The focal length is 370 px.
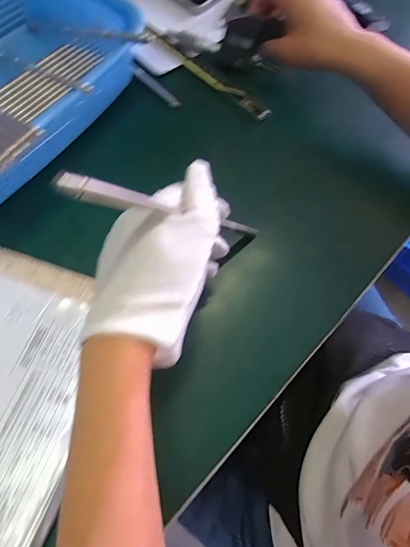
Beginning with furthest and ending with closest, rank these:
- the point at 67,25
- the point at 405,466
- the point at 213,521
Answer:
the point at 213,521 > the point at 67,25 > the point at 405,466

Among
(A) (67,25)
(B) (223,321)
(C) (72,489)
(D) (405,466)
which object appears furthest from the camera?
(B) (223,321)

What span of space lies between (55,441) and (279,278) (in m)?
0.38

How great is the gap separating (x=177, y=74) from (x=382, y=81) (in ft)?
0.71

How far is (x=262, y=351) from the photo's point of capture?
22.78 inches

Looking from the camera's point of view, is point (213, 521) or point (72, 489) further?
point (213, 521)

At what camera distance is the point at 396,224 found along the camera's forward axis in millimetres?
448

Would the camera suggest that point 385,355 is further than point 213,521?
No

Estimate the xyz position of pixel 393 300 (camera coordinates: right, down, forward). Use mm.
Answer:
(540, 71, 1102)

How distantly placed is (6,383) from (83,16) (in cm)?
37.4

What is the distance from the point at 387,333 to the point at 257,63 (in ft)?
1.08

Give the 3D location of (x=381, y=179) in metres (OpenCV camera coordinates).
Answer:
(0.195, -0.106, 0.412)

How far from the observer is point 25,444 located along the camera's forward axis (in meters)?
0.26

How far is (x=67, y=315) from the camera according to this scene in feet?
0.93

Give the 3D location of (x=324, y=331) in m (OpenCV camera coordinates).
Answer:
(0.174, 0.081, 0.559)

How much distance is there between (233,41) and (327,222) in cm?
24.7

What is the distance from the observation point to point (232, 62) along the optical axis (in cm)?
40.5

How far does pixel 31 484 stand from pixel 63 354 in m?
0.08

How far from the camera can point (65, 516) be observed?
20.2 cm

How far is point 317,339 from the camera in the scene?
563 mm

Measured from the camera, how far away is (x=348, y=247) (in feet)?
1.62

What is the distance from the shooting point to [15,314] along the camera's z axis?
28.5 centimetres
